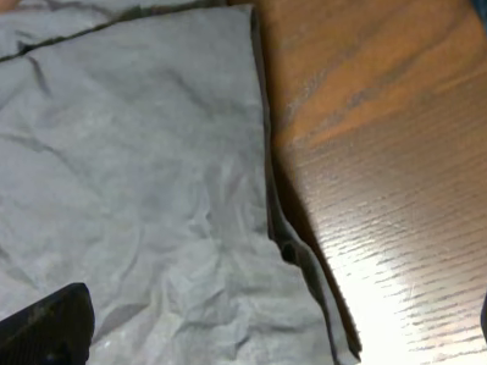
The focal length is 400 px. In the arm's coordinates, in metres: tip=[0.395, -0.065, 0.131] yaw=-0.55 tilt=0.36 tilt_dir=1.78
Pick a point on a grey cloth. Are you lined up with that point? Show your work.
Grey cloth: pixel (86, 177)
Going straight down, the gripper lands at: (348, 190)
Gap right in the image ≈ -0.182 m
Gap up in the image ≈ -0.003 m
Image right, in the arm's axes = (cos(yaw), sin(yaw)) = (cos(-0.55), sin(-0.55)) = (0.853, -0.523)
Image up, in the arm's axes = (-sin(yaw), cos(yaw)) = (0.523, 0.853)
Move = gap right · image right + gap up · image up = -0.182 · (0.853, -0.523) + (-0.003) · (0.523, 0.853) = (-0.157, 0.093) m
New position = tip + move = (0.395, -0.065) + (-0.157, 0.093) = (0.238, 0.028) m
Length of the move = √((-0.157)² + 0.093²) = 0.182 m
Lined up (within 0.02 m)? 0.182 ≥ 0.02, so no
